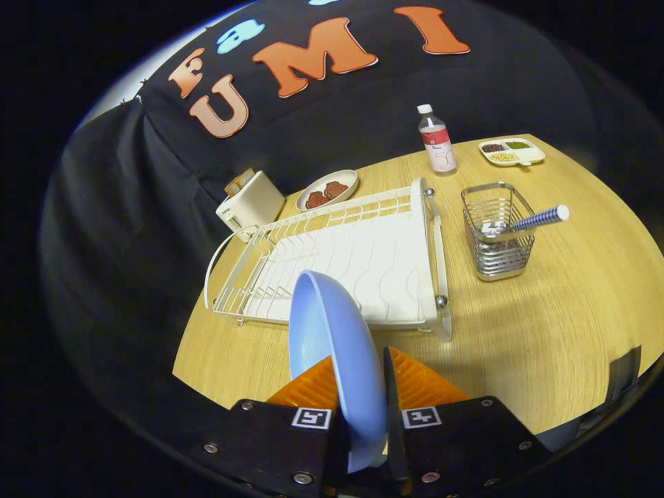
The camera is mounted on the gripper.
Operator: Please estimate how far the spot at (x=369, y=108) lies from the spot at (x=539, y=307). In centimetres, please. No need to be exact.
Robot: roughly 70 cm
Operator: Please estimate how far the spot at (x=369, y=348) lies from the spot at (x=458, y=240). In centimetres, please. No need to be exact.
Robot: roughly 27 cm
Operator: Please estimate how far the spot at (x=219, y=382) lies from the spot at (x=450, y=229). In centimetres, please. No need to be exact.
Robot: roughly 53 cm
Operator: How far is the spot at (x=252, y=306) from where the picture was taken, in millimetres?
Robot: roughly 418 mm
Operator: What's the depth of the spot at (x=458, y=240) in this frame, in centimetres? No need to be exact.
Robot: roughly 30 cm
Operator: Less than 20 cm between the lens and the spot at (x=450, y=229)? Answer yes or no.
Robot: no
